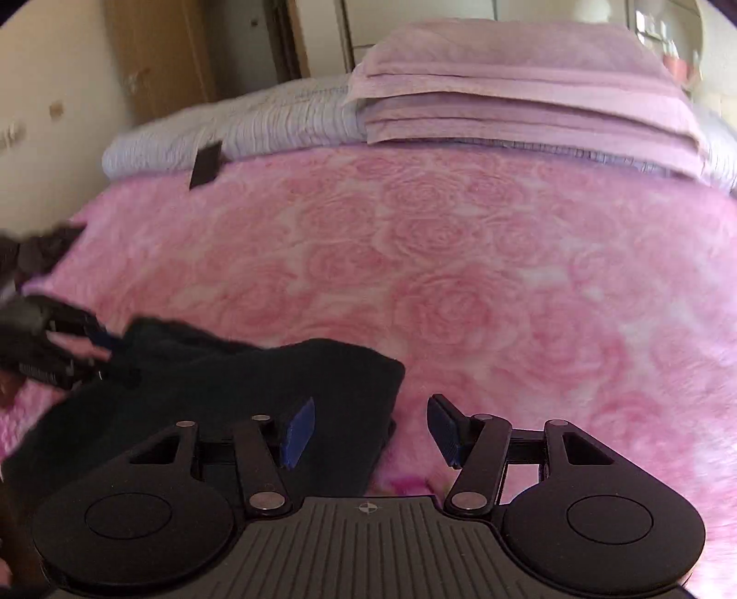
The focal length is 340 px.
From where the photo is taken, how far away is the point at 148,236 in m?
0.52

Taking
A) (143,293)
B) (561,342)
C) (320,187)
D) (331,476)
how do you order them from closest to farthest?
(331,476) → (561,342) → (143,293) → (320,187)

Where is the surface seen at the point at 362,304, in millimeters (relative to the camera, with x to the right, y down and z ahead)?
(0, -9, 307)

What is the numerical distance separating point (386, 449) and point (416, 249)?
0.744 feet

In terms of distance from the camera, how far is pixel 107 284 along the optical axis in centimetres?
42.2

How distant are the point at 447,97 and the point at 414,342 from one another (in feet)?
1.64

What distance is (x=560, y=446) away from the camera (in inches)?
2.90

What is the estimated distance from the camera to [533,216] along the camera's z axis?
38.3 centimetres

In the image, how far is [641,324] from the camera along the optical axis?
234 millimetres

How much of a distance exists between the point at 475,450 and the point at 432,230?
0.34 m

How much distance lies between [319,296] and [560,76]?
562mm

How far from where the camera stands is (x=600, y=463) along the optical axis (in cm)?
6.5

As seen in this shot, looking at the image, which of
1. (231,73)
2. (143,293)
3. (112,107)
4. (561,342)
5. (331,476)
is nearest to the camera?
(331,476)

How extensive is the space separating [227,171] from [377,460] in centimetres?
72.4

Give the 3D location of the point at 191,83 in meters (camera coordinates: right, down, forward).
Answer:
(-1.162, -1.584, 1.770)

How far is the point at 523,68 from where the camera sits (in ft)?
1.44

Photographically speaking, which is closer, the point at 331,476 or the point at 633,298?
the point at 331,476

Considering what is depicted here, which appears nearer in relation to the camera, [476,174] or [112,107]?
[476,174]

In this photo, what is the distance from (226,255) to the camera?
1.350 feet

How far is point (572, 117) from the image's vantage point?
46.8 centimetres

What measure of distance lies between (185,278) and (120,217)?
0.47m

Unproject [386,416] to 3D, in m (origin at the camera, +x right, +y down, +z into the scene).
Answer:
(0.014, 0.058, 0.193)

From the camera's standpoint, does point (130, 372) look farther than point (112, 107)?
No
